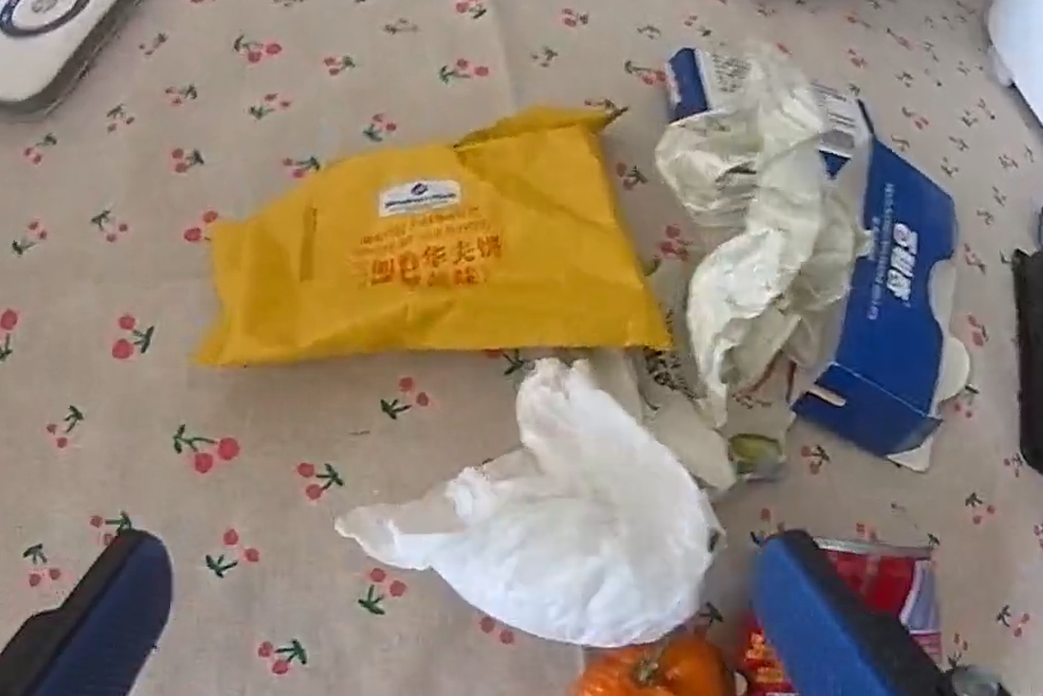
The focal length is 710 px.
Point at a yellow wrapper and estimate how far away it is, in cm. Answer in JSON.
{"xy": [434, 245], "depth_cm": 18.2}
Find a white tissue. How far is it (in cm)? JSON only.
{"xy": [570, 524], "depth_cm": 13.7}
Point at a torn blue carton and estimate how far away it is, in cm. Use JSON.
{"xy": [889, 306], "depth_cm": 19.4}
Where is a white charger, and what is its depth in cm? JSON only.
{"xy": [56, 16], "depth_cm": 21.8}
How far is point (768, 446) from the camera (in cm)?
19.2
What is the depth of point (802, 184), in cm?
16.1
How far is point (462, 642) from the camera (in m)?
0.168
